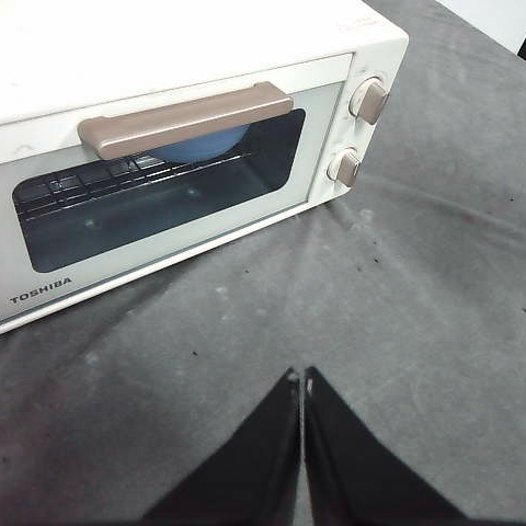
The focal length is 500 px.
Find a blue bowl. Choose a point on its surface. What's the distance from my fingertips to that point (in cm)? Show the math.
Where the fingertips would meet: pixel (307, 383), depth ≈ 12.3 cm
Blue bowl: pixel (208, 147), depth ≈ 36.3 cm
Forward = object depth − fingertip depth = 36.3 − 12.3 = 24.0 cm
Right of the fingertips ≈ -7.0 cm
Down from the fingertips ≈ -11.5 cm
Total distance = √(forward² + right² + down²) = √(24.0² + (-7.0)² + (-11.5)²) = 27.5 cm
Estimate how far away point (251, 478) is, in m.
0.076
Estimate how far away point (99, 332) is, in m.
0.406
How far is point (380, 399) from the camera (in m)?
0.428
